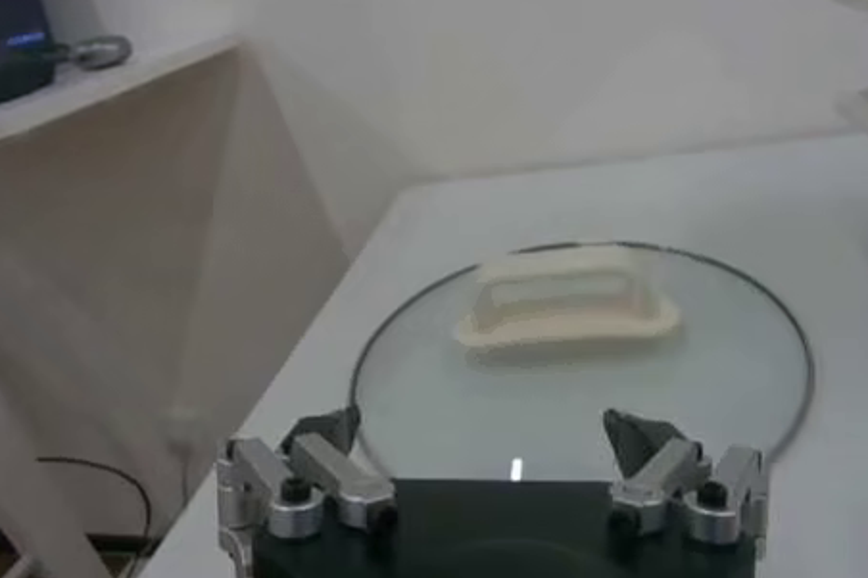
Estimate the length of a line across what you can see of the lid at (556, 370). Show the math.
True span: about 28.1 cm
Opposite edges: (356, 400), (803, 335)
Apparent span = sqrt((803 - 356)^2 + (400 - 335)^2) = 452 px
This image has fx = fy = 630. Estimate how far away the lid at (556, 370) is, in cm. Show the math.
Depth = focal length * true span / apparent span = 630 * 28.1 / 452 = 39.2 cm
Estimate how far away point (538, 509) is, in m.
0.156
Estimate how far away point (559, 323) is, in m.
0.387
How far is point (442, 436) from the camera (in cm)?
37.0
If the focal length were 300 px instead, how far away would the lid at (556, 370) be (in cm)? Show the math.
Depth = focal length * true span / apparent span = 300 * 28.1 / 452 = 18.7 cm
